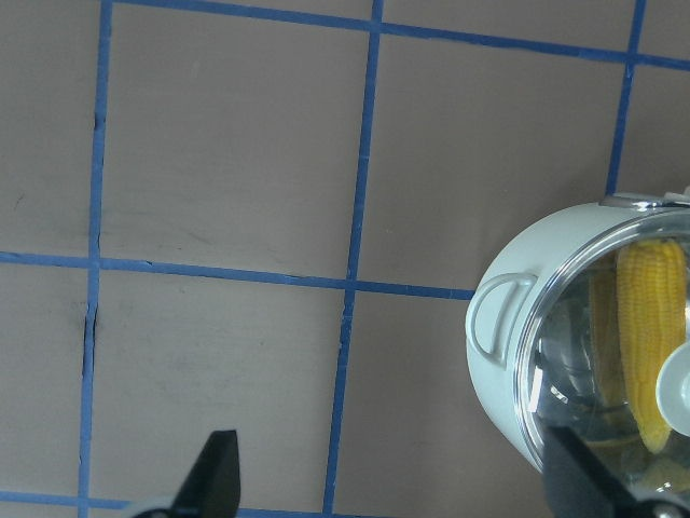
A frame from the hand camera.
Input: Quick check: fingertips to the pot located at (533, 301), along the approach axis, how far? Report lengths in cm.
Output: About 19.9 centimeters
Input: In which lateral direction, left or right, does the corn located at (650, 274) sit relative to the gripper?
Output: Right
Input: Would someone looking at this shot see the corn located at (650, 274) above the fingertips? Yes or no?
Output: Yes
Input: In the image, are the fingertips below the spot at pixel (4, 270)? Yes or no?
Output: Yes
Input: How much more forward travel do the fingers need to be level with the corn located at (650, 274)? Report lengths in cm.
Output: About 24.1 centimeters
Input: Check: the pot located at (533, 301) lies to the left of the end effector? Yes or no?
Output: No
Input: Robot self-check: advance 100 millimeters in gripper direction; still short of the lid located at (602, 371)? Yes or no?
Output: Yes
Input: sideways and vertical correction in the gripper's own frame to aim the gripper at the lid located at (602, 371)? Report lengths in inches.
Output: Right by 8.6 inches and down by 2.9 inches
